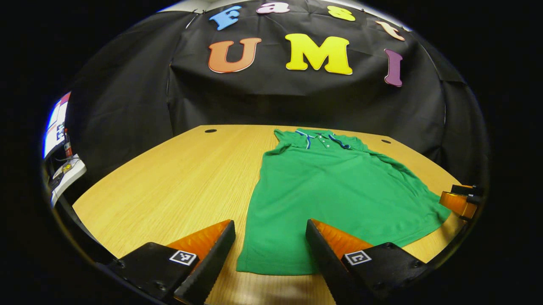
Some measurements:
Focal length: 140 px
From where the picture was taken, the spot at pixel [379, 191] is about 0.20 metres away.
From the look of it, the spot at pixel [334, 117] is 0.72 metres from the camera.
The actual distance between the spot at pixel [334, 117] and the spot at pixel [328, 113] is close to 0.04 metres.
The spot at pixel [231, 121] has a depth from the camera of 0.78 metres.
